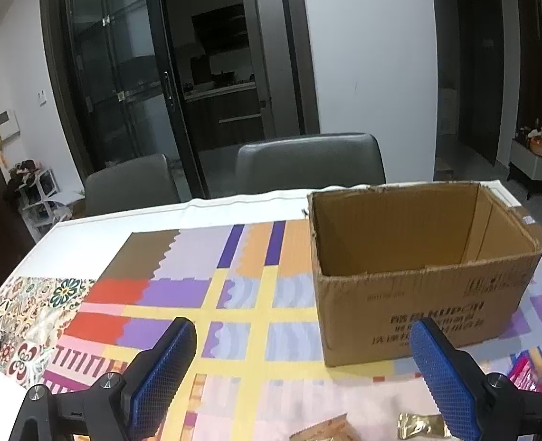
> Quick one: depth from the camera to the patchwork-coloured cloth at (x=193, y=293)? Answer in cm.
Around 45.8cm.
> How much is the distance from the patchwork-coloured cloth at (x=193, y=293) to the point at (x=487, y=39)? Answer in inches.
Around 124.8in.
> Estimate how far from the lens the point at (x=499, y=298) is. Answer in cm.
Around 22.0cm.
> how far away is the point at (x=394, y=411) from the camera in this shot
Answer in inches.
Around 9.4in.
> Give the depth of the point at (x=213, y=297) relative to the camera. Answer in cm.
Around 44.4cm.
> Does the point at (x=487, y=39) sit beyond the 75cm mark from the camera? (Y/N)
Y.
